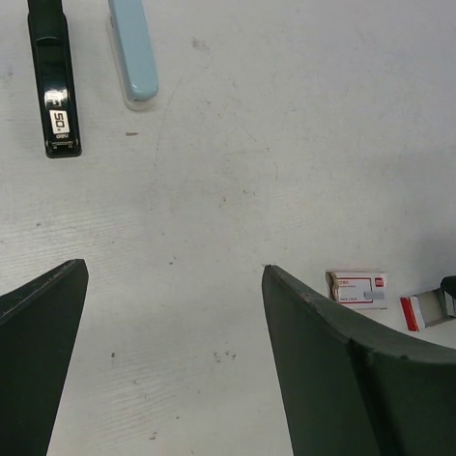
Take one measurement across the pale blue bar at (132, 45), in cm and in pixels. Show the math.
Real size ≈ 3.2 cm
Opposite edges: (117, 48), (151, 42)
Size in pixels = √((151 - 117)² + (48 - 42)²) = 35 px
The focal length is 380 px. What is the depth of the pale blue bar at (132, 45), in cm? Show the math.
Depth = focal length × real size / size in pixels = 380 × 3.2 / 35 = 34.7 cm
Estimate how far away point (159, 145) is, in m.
0.38
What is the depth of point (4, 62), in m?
0.35
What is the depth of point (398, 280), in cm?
42.2
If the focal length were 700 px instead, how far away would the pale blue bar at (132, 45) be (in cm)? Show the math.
Depth = focal length × real size / size in pixels = 700 × 3.2 / 35 = 64.0 cm
